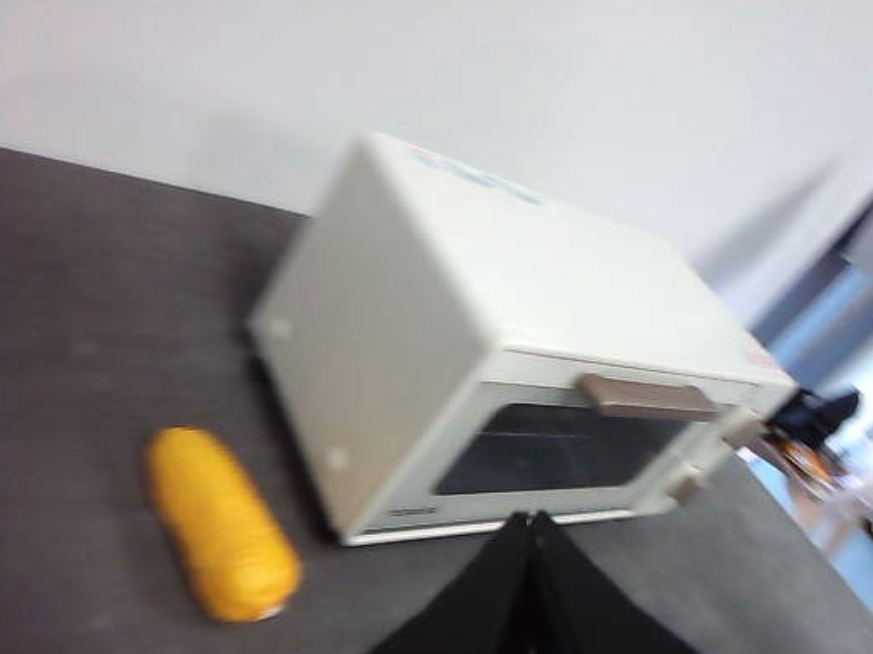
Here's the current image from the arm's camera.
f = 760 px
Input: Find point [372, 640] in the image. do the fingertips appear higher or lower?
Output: The fingertips are higher in the image.
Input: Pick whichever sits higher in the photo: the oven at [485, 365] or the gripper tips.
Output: In the photo, the oven at [485, 365] appears higher than the gripper tips.
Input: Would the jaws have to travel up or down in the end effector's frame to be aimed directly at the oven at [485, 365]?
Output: It's down in the gripper's frame.
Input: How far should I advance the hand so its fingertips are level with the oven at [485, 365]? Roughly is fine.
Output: Close to 28 cm.
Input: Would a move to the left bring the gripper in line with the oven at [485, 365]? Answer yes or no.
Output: yes
